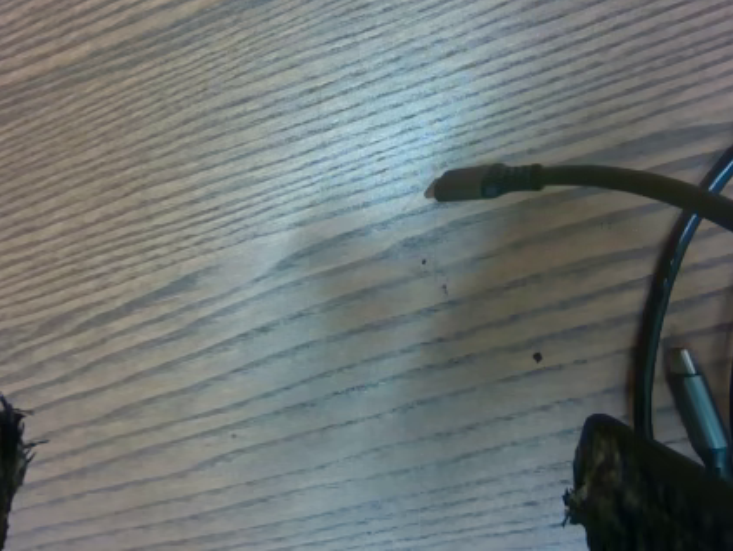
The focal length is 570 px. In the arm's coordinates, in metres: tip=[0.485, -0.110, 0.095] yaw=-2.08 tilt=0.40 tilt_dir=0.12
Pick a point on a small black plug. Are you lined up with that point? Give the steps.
Small black plug: pixel (462, 186)
Where the gripper would land: (376, 308)
Gap right in the image ~ 0.026 m
Gap up in the image ~ 0.041 m
Image right, in the arm's axes = (cos(yaw), sin(yaw)) = (cos(-2.08), sin(-2.08)) = (-0.487, -0.873)
Image up, in the arm's axes = (-sin(yaw), cos(yaw)) = (0.873, -0.487)
Move = gap right * image right + gap up * image up = 0.026 * (-0.487, -0.873) + 0.041 * (0.873, -0.487) = (0.023, -0.043) m
Goal = tip + move = (0.485, -0.110) + (0.023, -0.043) = (0.508, -0.153) m
Length of the move = sqrt(0.023**2 + (-0.043)**2) = 0.049 m
Lined up (within 0.02 m)? 0.049 >= 0.02, so no
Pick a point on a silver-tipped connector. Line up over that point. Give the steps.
Silver-tipped connector: pixel (693, 397)
Where the gripper would land: (376, 308)
Gap right in the image ~ 0.094 m
Gap up in the image ~ -0.019 m
Image right, in the arm's axes = (cos(yaw), sin(yaw)) = (cos(-2.08), sin(-2.08)) = (-0.487, -0.873)
Image up, in the arm's axes = (-sin(yaw), cos(yaw)) = (0.873, -0.487)
Move = gap right * image right + gap up * image up = 0.094 * (-0.487, -0.873) + (-0.019) * (0.873, -0.487) = (-0.062, -0.073) m
Goal = tip + move = (0.485, -0.110) + (-0.062, -0.073) = (0.423, -0.183) m
Length of the move = sqrt((-0.062)**2 + (-0.073)**2) = 0.096 m
Lined up to begin with (within 0.02 m)? 0.096 >= 0.02, so no
